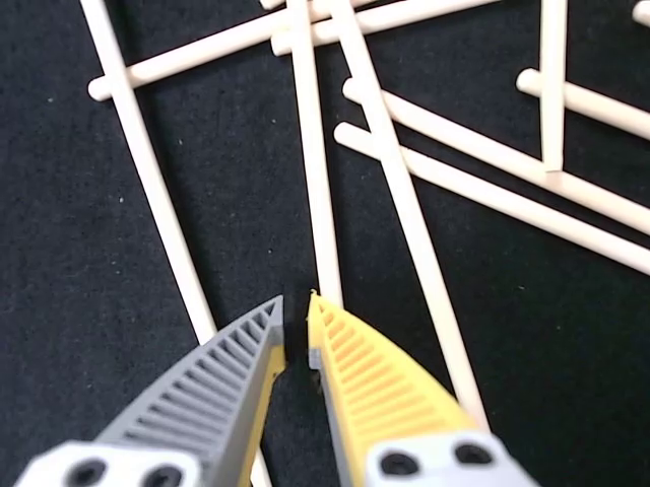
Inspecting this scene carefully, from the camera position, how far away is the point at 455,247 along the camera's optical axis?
0.405ft

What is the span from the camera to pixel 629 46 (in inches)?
4.67

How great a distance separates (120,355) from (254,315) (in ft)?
0.16

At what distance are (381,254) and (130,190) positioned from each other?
0.242ft

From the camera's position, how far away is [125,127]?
126 millimetres

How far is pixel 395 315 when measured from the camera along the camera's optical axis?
0.12 meters

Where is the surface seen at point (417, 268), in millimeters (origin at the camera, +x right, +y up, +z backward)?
(27, -8, -120)

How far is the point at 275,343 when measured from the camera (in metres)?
0.11

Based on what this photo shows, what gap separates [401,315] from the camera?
125mm

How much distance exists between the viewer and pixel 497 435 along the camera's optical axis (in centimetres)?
12.2

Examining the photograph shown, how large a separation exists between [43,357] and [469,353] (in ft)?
0.40

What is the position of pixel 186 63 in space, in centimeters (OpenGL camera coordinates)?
(-3.5, 4.8, -12.9)

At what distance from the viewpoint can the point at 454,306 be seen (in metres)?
0.12

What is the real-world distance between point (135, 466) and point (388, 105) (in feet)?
0.33

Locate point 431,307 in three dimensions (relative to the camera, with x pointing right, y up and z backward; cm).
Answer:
(3.0, -1.8, -11.9)

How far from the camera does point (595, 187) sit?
0.386 ft

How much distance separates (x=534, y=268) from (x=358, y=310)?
47 mm
